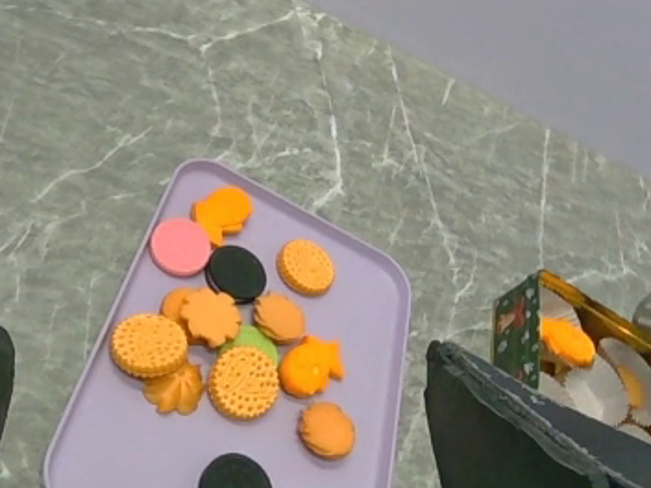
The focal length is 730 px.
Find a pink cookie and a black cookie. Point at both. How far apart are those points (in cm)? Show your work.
Pink cookie: at (180, 244), depth ~ 52.3 cm
Black cookie: at (233, 485), depth ~ 43.9 cm
Gap across the image ~ 15.4 cm
Depth gap = 52.3 - 43.9 = 8.4 cm
Straight-line distance = sqrt(gap across the image**2 + depth gap**2) = sqrt(15.4**2 + 8.4**2) = 17.5 cm
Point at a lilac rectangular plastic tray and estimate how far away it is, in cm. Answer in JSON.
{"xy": [122, 466], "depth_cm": 42.6}
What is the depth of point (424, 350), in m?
0.596
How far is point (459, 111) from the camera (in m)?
0.828
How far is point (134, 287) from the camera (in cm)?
49.7
